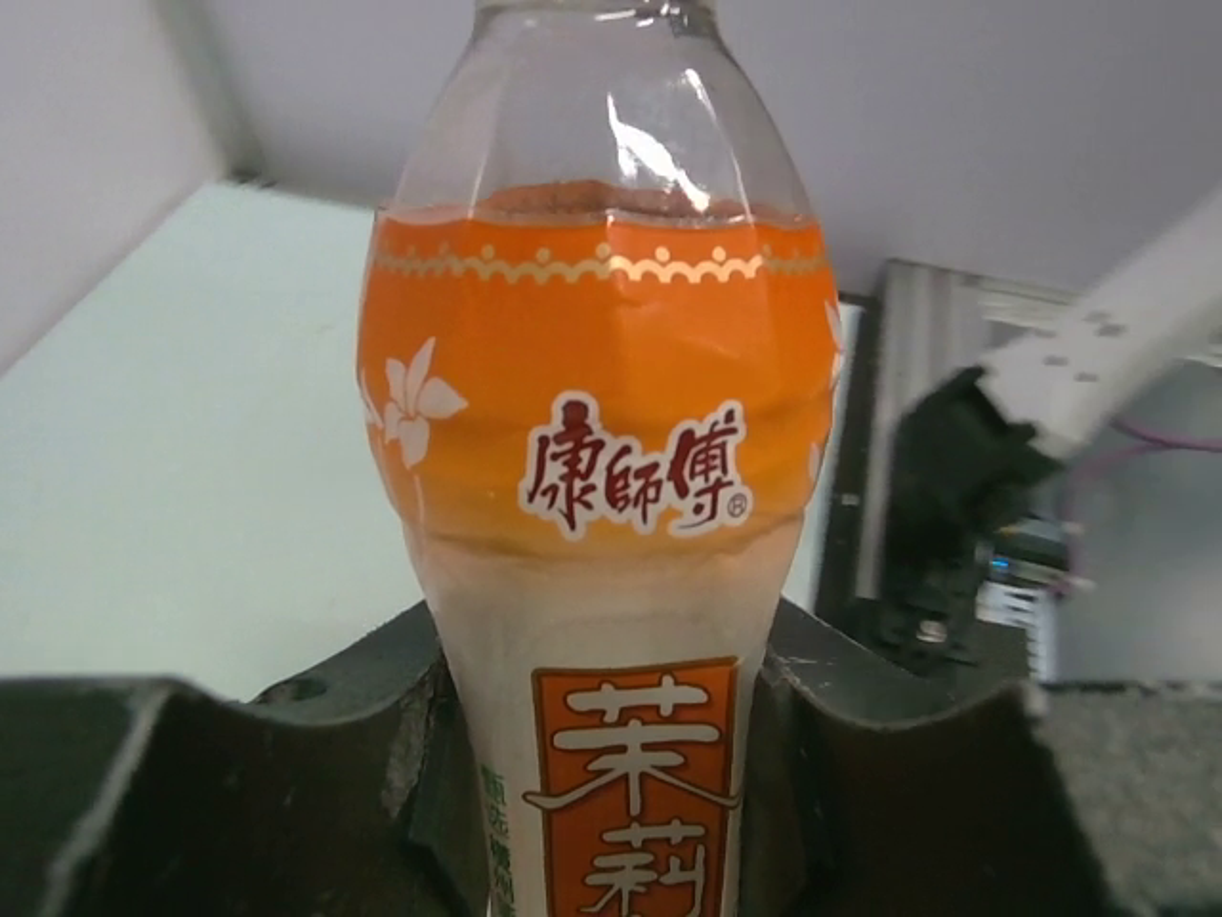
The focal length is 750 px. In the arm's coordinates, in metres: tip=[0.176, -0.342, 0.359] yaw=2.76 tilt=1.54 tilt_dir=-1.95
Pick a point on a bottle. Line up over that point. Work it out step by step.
Bottle: pixel (600, 358)
Spot straight below the gripper: (608, 552)
Error right in the picture: about 0.001 m
Error up in the picture: about -0.027 m (as if seen from straight overhead; perspective puts the point's pixel above the landing spot)
Picture right, in the arm's axes = (cos(yaw), sin(yaw)) = (cos(2.76), sin(2.76)) = (-0.928, 0.372)
Picture up, in the arm's axes = (-sin(yaw), cos(yaw)) = (-0.372, -0.928)
Move = error right * picture right + error up * picture up = 0.001 * (-0.928, 0.372) + (-0.027) * (-0.372, -0.928) = (0.009, 0.025) m
New position = tip + move = (0.176, -0.342) + (0.009, 0.025) = (0.185, -0.317) m
Distance to move = sqrt(0.009^2 + 0.025^2) = 0.027 m
Lined up before moving (within 0.02 m)? 0.027 >= 0.02, so no
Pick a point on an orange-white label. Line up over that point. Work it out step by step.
Orange-white label: pixel (634, 801)
Spot straight below the gripper: (608, 552)
Error right in the picture: about 0.004 m
Error up in the picture: about -0.055 m
Picture right, in the arm's axes = (cos(yaw), sin(yaw)) = (cos(2.76), sin(2.76)) = (-0.928, 0.372)
Picture up, in the arm's axes = (-sin(yaw), cos(yaw)) = (-0.372, -0.928)
Move = error right * picture right + error up * picture up = 0.004 * (-0.928, 0.372) + (-0.055) * (-0.372, -0.928) = (0.017, 0.053) m
New position = tip + move = (0.176, -0.342) + (0.017, 0.053) = (0.193, -0.289) m
Distance to move = sqrt(0.017^2 + 0.053^2) = 0.056 m
Lined up before moving (within 0.02 m)? 0.056 >= 0.02, so no
